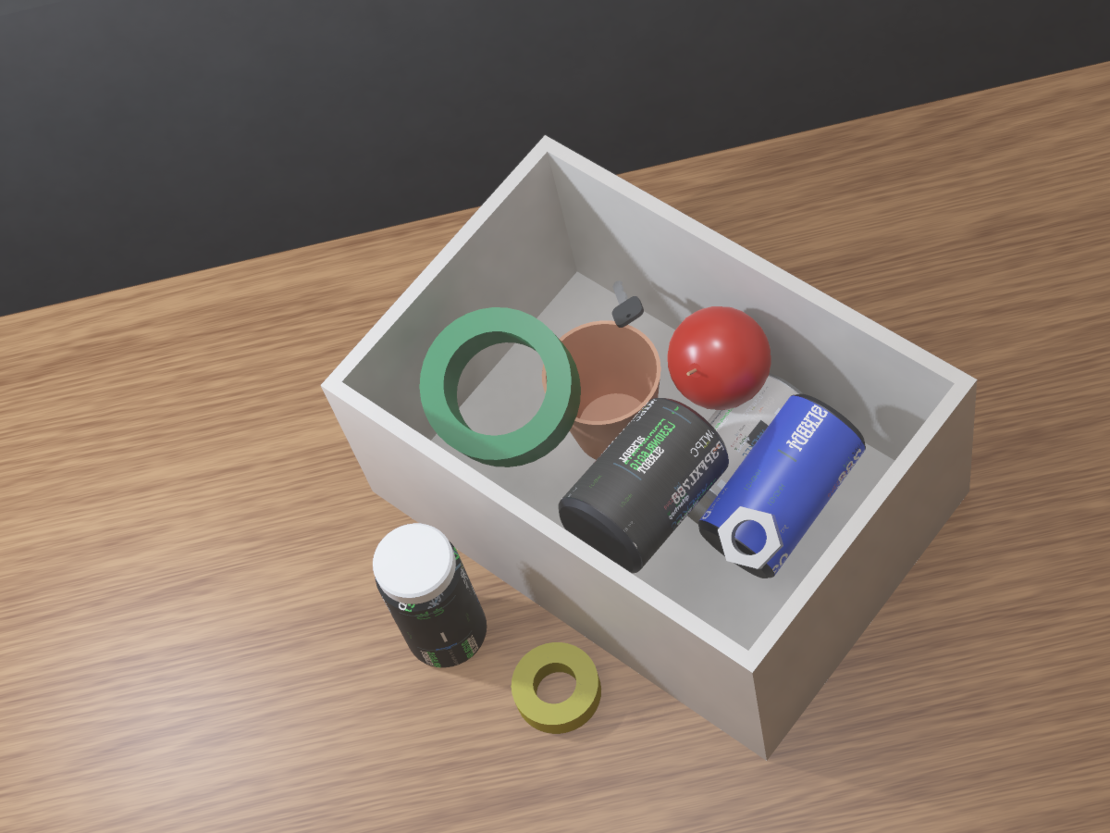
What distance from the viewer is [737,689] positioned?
1380 mm

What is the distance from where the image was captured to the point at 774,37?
6.344 feet

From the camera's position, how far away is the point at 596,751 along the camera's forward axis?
1498mm

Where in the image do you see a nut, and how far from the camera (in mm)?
(730, 538), 1419 mm

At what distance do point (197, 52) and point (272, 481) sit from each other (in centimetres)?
41.7

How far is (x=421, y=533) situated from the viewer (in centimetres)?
145.4

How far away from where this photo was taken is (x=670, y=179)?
5.674 feet

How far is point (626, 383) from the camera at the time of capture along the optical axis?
1616mm

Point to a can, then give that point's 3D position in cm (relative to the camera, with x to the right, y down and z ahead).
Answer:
(645, 483), at (6.2, 4.6, 142.5)

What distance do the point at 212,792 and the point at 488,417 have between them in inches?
14.17

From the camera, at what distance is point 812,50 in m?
1.96

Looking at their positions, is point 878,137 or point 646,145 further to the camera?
point 646,145

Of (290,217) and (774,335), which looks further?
(290,217)

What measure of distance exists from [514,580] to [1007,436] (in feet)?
1.28

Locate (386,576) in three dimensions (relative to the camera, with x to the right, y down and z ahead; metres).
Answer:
(-0.118, 0.111, 1.442)

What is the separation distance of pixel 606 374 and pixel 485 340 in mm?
130

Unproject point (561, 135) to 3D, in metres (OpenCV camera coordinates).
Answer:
(0.007, -0.272, 2.005)

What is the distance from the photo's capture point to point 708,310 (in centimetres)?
150.6

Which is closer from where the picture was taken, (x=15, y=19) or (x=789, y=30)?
(x=15, y=19)
